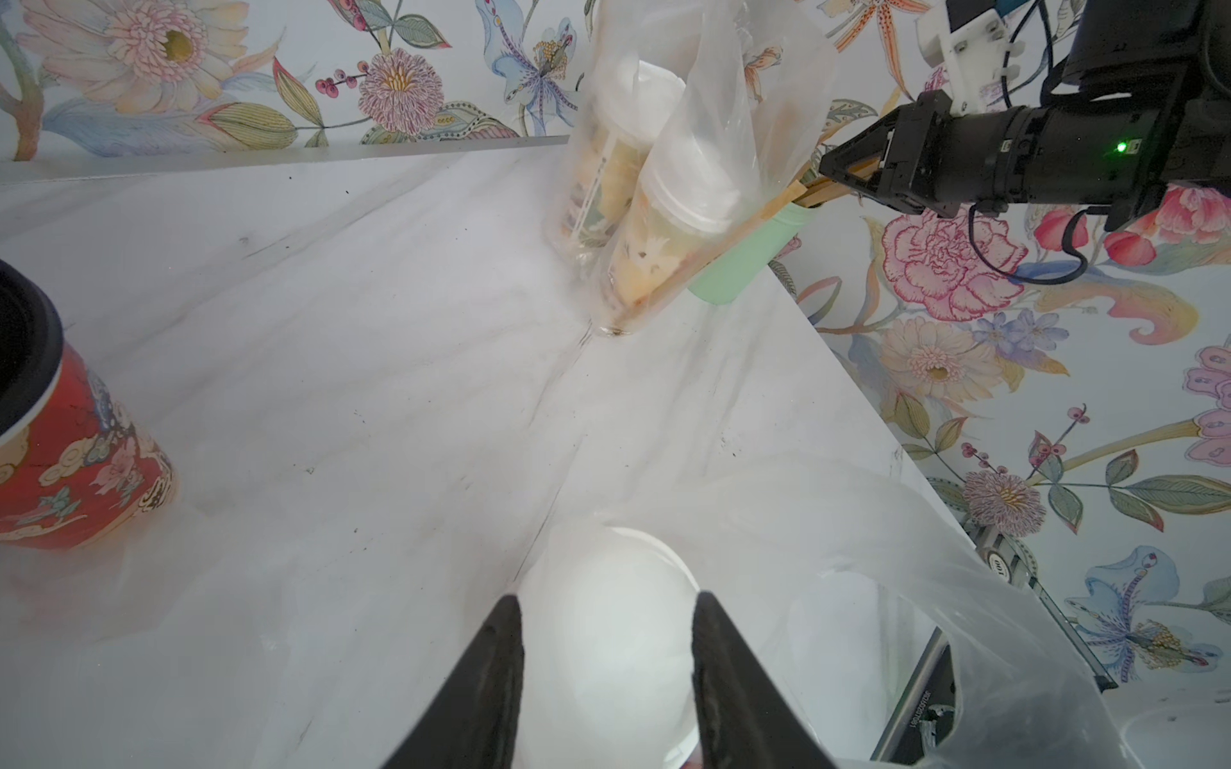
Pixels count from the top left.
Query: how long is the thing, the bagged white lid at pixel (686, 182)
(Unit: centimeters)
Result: 7.3 centimeters.
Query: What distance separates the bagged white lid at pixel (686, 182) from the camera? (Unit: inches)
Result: 12.2 inches.
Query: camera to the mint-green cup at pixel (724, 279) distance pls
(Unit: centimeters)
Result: 52.0 centimeters.
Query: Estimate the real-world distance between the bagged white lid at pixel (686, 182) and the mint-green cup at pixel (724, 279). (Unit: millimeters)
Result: 227 millimeters.
